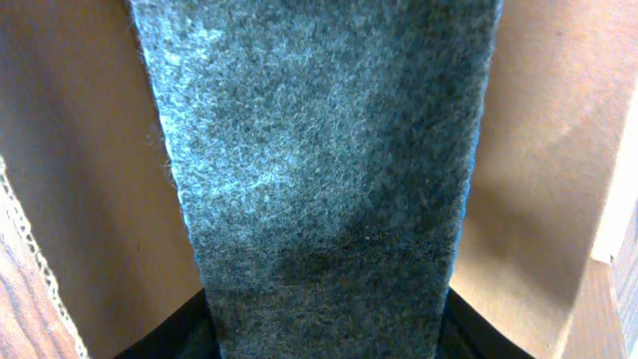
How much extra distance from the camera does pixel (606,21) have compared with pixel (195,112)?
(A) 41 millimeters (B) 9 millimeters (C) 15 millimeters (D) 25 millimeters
(A)
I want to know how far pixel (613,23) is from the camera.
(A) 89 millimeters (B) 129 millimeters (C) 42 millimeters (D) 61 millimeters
(A)
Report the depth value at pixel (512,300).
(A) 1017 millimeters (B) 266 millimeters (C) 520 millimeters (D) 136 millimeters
(D)
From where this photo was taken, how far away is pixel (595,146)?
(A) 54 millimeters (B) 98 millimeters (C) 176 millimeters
(B)
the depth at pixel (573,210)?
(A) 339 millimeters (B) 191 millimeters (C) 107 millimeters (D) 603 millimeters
(C)
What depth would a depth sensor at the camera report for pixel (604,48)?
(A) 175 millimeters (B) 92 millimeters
(B)
